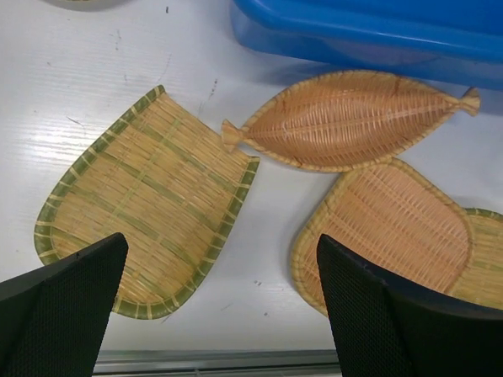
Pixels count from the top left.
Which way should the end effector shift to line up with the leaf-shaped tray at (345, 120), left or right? right
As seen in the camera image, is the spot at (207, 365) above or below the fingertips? below
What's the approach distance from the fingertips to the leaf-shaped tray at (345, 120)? 23.2cm
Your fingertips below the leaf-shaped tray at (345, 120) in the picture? yes
